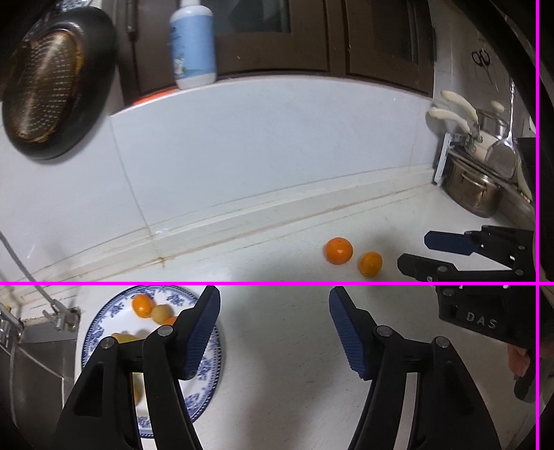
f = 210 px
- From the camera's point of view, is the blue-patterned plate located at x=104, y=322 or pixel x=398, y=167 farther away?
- In this photo, of pixel x=398, y=167 and the blue-patterned plate located at x=104, y=322, the more distant one is pixel x=398, y=167.
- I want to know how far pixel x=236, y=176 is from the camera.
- From where the picture was taken, pixel x=236, y=176 is about 310 mm away.
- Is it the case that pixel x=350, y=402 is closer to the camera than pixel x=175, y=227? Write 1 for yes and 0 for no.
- 1
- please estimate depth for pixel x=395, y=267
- From the viewpoint of this photo, pixel x=395, y=267 is 286 mm away.
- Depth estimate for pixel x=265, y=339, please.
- Pixel x=265, y=339 sits 222 mm from the camera.
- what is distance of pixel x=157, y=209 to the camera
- Along the camera's viewing axis, pixel x=157, y=209 is 289 mm out.
